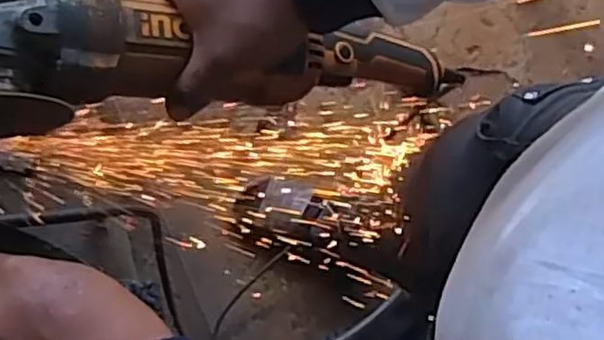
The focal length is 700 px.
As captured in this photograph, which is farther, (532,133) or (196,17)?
(532,133)

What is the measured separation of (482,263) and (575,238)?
0.175 ft

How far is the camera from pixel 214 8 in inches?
15.61

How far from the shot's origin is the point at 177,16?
408mm

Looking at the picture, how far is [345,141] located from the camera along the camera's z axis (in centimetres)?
70.7

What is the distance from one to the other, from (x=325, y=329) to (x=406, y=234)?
662 millimetres

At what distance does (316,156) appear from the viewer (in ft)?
2.304

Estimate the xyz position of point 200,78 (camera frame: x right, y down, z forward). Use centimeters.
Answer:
(-5.9, -5.3, 40.1)

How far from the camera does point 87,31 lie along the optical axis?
1.209ft

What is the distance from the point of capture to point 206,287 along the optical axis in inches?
47.08

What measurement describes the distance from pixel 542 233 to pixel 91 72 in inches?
9.38

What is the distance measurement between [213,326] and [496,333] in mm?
960

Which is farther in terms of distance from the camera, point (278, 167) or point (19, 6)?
point (278, 167)

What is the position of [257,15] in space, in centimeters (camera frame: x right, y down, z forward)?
(-2.6, -8.9, 39.8)

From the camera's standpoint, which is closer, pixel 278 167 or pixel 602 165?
pixel 602 165

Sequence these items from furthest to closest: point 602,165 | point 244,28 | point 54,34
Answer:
point 244,28, point 54,34, point 602,165

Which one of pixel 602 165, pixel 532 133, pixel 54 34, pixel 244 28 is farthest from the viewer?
pixel 532 133

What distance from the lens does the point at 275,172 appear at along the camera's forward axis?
68.3 centimetres

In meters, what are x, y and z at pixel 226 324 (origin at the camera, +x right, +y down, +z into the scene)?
(-0.129, 0.261, 1.209)

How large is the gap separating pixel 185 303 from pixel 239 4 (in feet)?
2.871

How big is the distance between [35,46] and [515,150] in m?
0.303

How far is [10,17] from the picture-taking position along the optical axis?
35.3 cm

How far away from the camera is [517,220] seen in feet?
1.015
